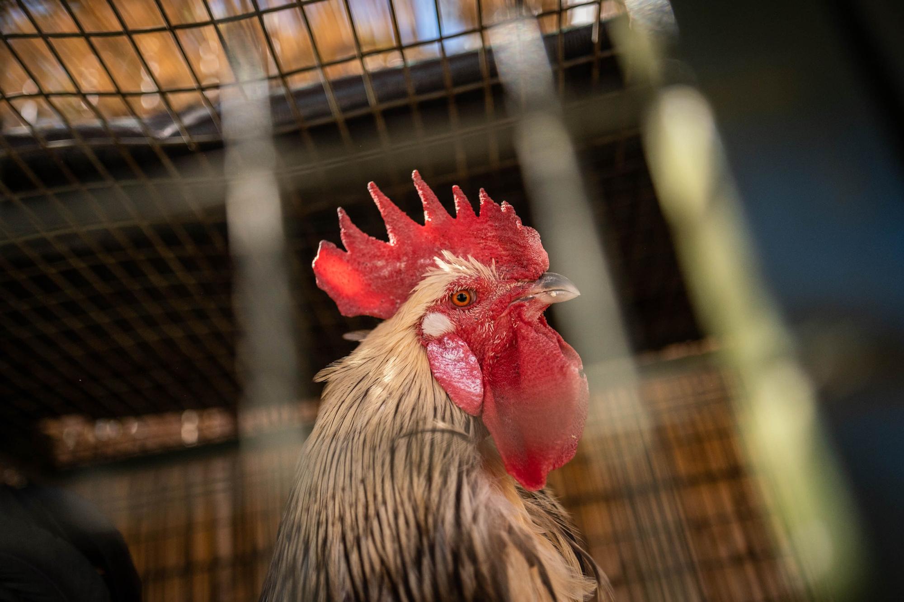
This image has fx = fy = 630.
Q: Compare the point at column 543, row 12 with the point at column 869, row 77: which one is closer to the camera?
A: When the point at column 543, row 12 and the point at column 869, row 77 are compared by distance to the camera, the closer is the point at column 869, row 77.
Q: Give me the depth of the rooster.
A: From where the picture was taken, the rooster is about 25.2 cm away.
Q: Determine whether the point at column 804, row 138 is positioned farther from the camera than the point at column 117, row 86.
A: No
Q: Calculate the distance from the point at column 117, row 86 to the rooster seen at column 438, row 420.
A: The estimated distance from the rooster seen at column 438, row 420 to the point at column 117, row 86 is 21.1 cm.
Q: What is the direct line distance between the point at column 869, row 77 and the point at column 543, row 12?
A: The straight-line distance between the point at column 869, row 77 and the point at column 543, row 12 is 16.3 cm.
